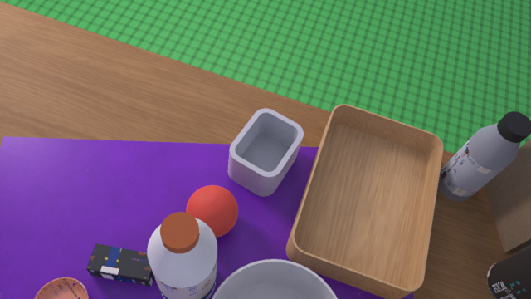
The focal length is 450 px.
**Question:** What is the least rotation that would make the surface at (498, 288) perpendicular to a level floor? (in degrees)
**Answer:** roughly 0 deg

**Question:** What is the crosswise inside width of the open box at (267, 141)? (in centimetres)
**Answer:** roughly 5.2 centimetres

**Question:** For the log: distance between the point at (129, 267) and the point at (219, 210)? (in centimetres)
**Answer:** roughly 10.7 centimetres

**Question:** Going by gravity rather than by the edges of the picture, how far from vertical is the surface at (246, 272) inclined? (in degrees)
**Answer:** roughly 7 deg

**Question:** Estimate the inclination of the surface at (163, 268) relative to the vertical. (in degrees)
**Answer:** roughly 29 deg

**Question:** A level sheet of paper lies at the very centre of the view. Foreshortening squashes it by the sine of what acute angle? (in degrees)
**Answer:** roughly 59 deg

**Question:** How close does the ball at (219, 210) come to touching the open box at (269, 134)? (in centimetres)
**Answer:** roughly 2.8 centimetres

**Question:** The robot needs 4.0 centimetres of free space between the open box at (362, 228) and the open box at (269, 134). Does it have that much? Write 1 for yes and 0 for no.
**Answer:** 0

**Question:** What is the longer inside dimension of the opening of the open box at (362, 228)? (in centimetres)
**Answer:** roughly 20.0 centimetres

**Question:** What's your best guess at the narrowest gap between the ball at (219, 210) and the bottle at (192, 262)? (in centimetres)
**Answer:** roughly 1.3 centimetres

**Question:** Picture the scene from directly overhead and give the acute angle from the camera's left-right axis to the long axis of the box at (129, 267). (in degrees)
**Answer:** roughly 9 deg

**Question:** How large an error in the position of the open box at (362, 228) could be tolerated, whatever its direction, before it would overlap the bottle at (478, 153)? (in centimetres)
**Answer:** roughly 1.2 centimetres

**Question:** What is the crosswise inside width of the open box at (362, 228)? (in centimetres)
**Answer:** roughly 13.8 centimetres

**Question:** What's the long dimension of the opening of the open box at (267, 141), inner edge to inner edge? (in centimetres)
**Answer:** roughly 7.1 centimetres

